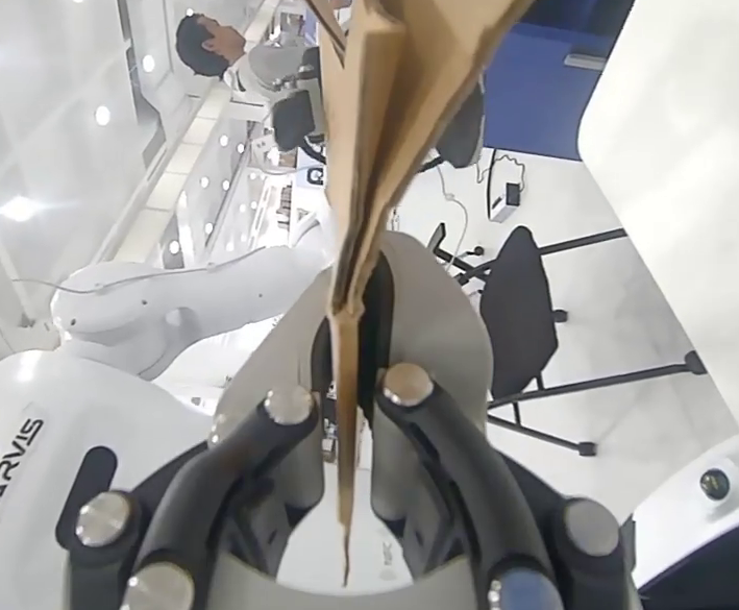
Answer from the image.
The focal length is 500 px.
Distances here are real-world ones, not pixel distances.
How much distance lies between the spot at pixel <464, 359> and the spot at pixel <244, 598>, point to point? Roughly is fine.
A straight line from the spot at pixel <464, 359> to the spot at pixel <244, 598> would be 6 cm long.
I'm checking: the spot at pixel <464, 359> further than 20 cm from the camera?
nope
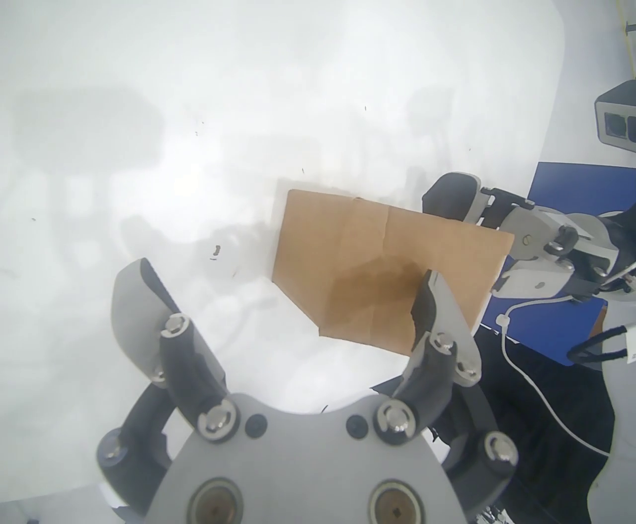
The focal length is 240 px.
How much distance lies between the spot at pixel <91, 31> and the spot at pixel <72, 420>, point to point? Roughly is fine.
A straight line from the spot at pixel <91, 31> to the spot at pixel <72, 420> would be 25 cm long.
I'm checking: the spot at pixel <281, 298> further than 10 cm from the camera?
yep
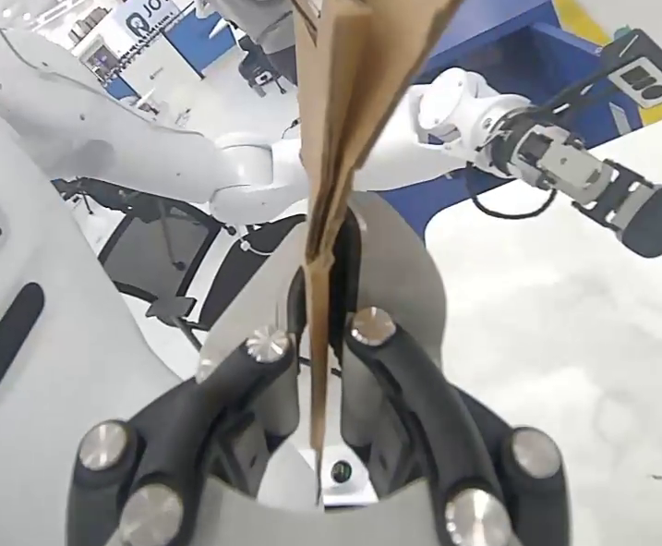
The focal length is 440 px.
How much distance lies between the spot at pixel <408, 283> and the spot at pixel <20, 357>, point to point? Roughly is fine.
A straight line from the spot at pixel <408, 283> to the spot at pixel <20, 357> would be 25 cm long.
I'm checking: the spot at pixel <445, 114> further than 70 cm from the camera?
nope
